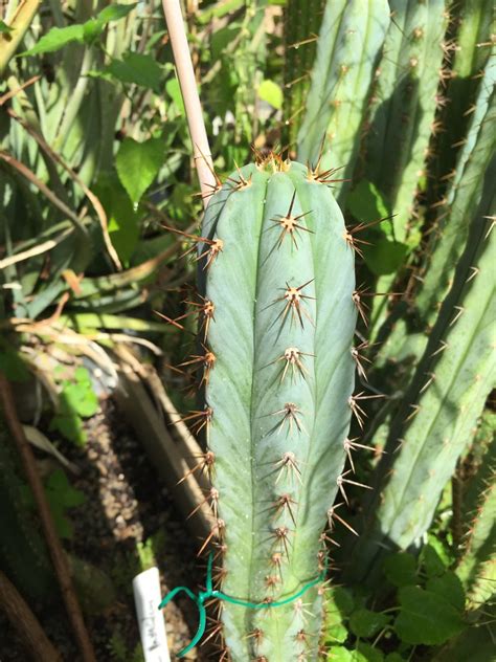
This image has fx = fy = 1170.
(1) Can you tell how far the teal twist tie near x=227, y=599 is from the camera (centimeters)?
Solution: Roughly 71.3 centimeters from the viewpoint.
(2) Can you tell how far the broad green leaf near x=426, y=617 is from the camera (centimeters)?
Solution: Roughly 77.8 centimeters from the viewpoint.
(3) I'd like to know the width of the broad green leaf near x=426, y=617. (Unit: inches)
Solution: About 1.7 inches.
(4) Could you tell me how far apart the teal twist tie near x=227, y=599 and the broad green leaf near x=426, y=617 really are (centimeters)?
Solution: Best guess: 14.9 centimeters.
